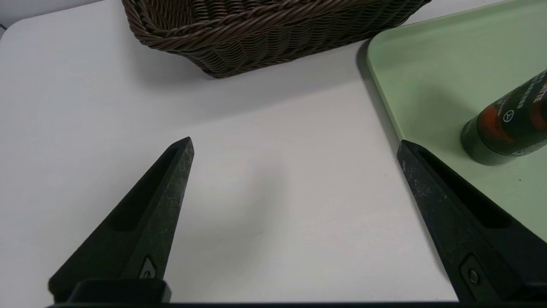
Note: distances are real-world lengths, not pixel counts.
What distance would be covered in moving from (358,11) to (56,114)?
0.337 meters

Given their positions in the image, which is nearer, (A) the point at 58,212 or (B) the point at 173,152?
(B) the point at 173,152

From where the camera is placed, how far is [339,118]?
0.907 feet

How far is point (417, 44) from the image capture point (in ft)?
0.973

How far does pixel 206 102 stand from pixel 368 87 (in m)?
0.172

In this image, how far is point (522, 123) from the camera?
0.611ft

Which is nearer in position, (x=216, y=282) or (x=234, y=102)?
(x=216, y=282)

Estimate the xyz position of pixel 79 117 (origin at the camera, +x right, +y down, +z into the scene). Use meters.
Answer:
(-0.216, -0.042, 0.304)

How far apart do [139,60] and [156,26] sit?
0.128 m

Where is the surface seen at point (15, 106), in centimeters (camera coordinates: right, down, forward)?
(-30.1, -5.8, 31.9)

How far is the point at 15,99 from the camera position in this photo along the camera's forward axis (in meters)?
0.322

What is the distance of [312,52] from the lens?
30.1cm

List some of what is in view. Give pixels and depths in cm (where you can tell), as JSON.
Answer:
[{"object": "tray", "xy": [427, 64], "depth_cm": 28.7}, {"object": "dark brown wicker basket", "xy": [256, 38]}, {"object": "tube", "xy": [508, 123], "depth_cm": 19.7}]

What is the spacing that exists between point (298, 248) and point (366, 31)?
0.750 ft

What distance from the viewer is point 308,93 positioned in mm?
289

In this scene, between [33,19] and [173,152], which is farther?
[33,19]

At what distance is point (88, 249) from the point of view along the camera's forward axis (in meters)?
0.067

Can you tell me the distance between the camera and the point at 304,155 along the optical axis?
0.265 metres
